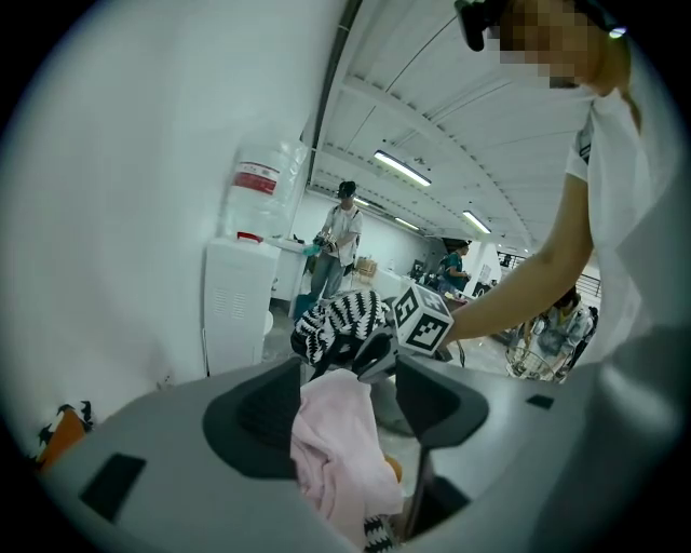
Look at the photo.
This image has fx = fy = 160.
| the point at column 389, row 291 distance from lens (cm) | 396 |
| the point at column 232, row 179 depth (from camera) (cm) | 52 |
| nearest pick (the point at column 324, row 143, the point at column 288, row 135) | point at column 288, row 135 |
